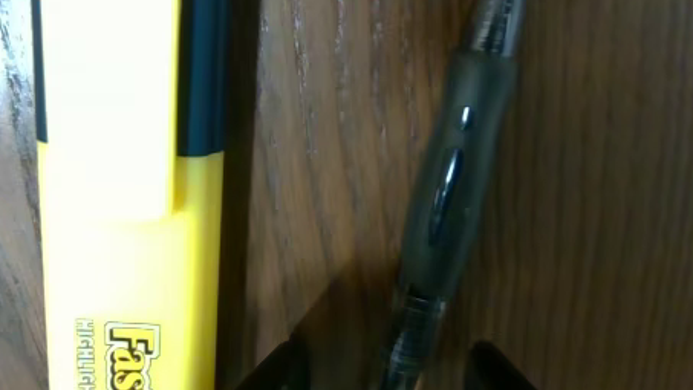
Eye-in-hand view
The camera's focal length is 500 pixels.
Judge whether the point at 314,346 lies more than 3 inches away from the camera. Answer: yes
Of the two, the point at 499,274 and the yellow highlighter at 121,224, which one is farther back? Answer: the point at 499,274
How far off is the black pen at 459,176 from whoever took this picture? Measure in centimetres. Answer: 8.2 centimetres
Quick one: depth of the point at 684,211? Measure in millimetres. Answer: 93 millimetres
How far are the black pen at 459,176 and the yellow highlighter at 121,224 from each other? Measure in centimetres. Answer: 5.2 centimetres
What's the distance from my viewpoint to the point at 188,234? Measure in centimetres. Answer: 7.4 centimetres
